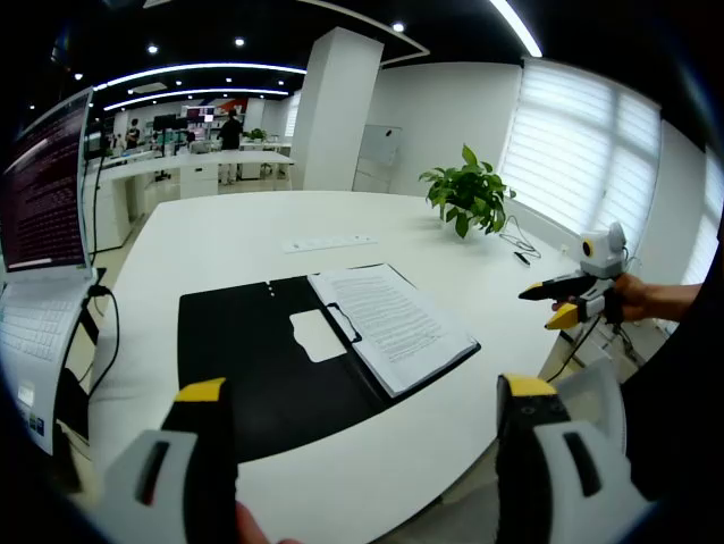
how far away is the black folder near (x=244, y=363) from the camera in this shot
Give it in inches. Approximately 11.3 inches.
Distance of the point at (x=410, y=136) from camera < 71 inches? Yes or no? no
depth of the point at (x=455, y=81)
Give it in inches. 82.3 inches from the camera.
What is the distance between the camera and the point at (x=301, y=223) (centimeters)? I'd estimate 74.8 centimeters.
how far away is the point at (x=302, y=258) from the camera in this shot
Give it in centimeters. Depth: 56.0 centimeters.
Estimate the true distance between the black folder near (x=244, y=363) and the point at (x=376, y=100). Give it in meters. Estimated: 4.158 meters.
